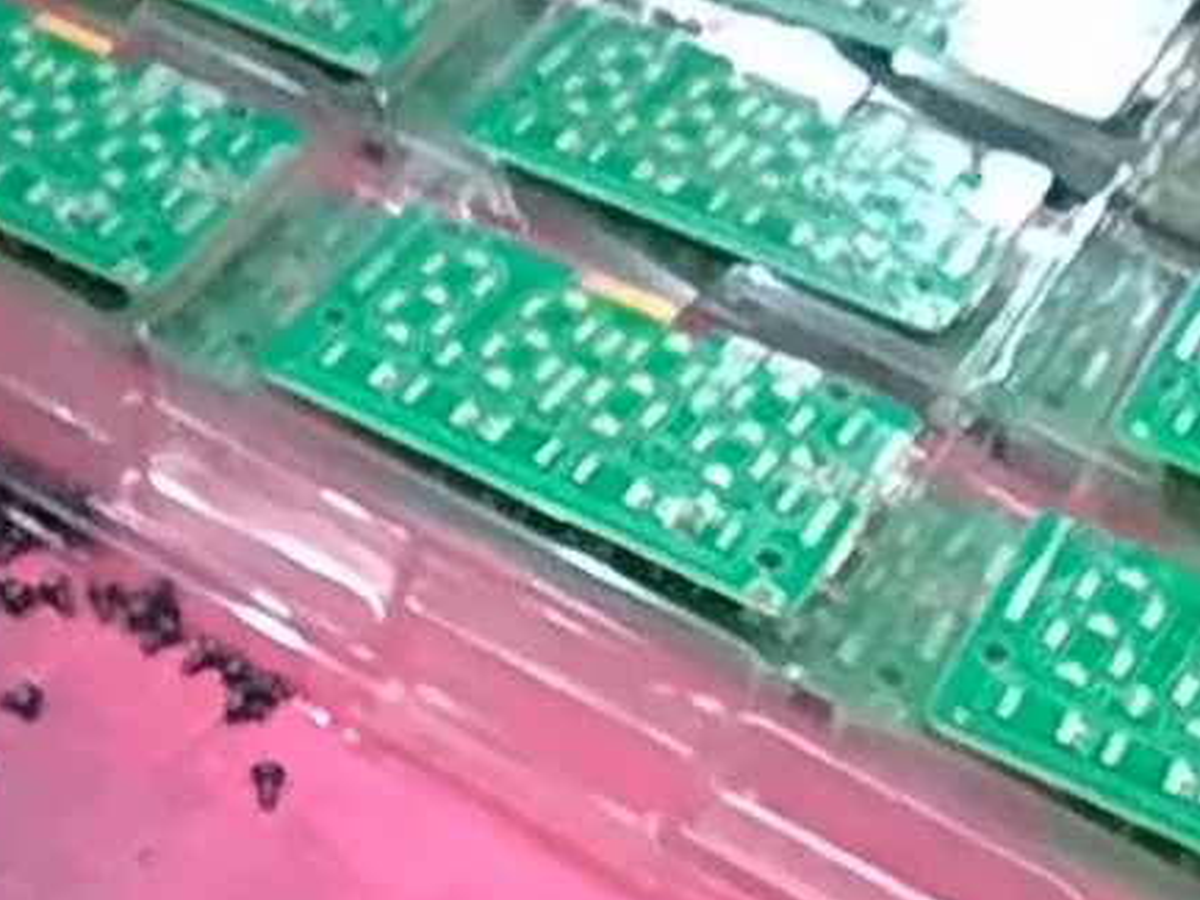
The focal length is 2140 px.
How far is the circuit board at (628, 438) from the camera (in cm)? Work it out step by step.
Opposite edges: (333, 280), (866, 525)
Real size ≈ 9.3 cm
Size in pixels = √((866 − 333)² + (525 − 280)²) = 587 px
Distance from the camera = focal length × real size / size in pixels = 2140 × 9.3 / 587 = 33.9 cm
